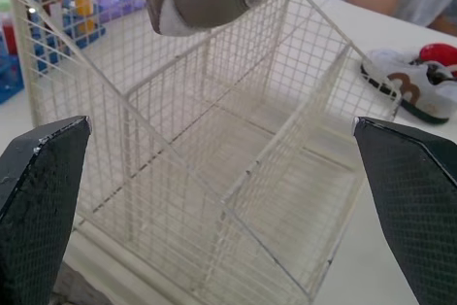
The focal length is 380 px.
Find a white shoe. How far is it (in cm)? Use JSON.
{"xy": [433, 94], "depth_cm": 49.2}
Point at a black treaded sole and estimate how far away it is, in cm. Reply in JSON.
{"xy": [435, 121], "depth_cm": 50.6}
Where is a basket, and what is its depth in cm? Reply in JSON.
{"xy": [237, 187], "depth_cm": 19.8}
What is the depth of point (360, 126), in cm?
9.8
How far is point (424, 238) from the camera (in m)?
0.071
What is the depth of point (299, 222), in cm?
36.0
